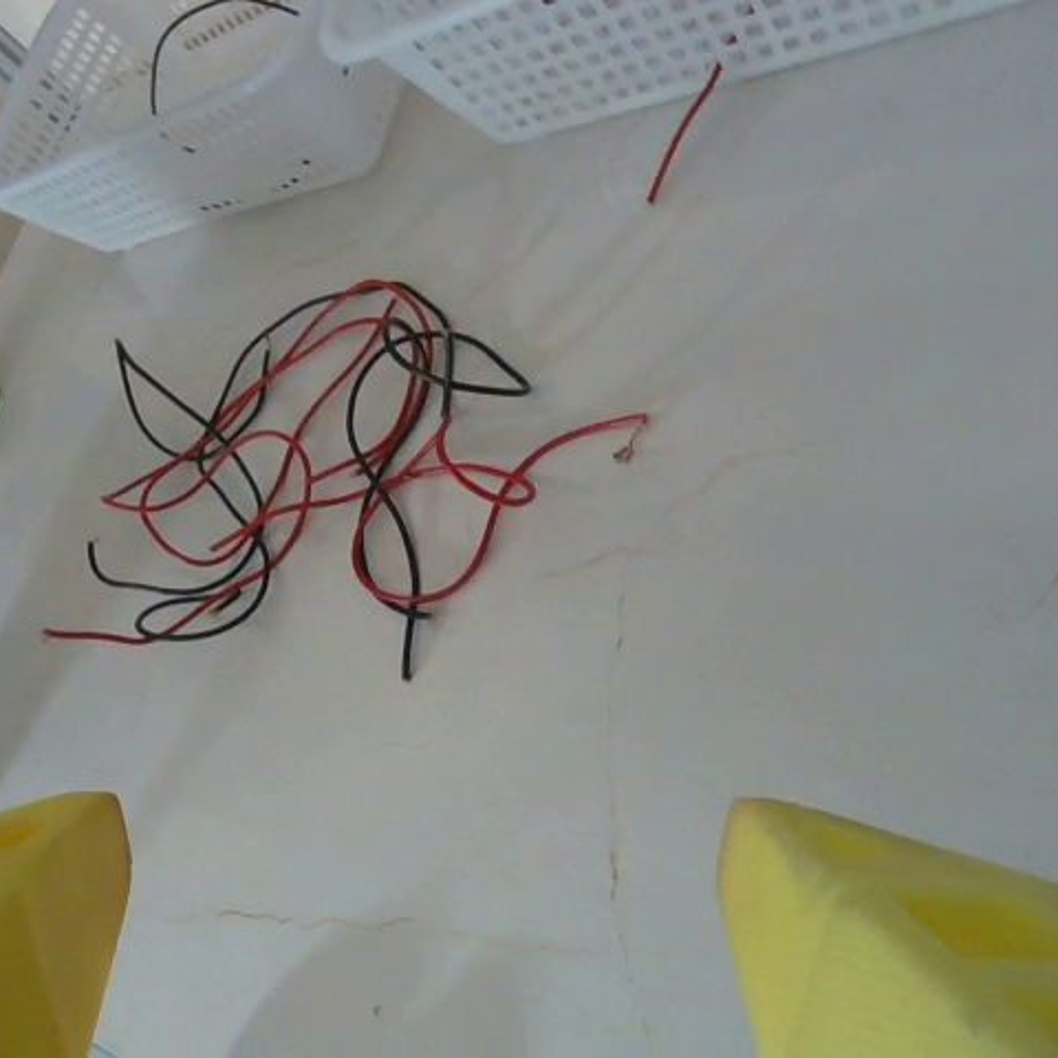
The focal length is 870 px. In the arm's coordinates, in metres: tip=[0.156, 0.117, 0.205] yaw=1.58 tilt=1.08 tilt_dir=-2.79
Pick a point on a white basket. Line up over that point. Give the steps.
White basket: pixel (263, 122)
Spot straight below the gripper: (805, 945)
Gap right in the picture ≈ -0.173 m
Gap up in the picture ≈ 0.392 m
Picture right, in the arm's axes = (cos(yaw), sin(yaw)) = (cos(1.58), sin(1.58)) = (-0.009, 1.000)
Picture up, in the arm's axes = (-sin(yaw), cos(yaw)) = (-1.000, -0.009)
Move = gap right × picture right + gap up × picture up = -0.173 × (-0.009, 1.000) + 0.392 × (-1.000, -0.009) = (-0.390, -0.177) m
New position = tip + move = (0.156, 0.117) + (-0.390, -0.177) = (-0.234, -0.060) m
Distance to move = √((-0.390)² + (-0.177)²) = 0.428 m
Already lined up (within 0.02 m)? 0.428 ≥ 0.02, so no
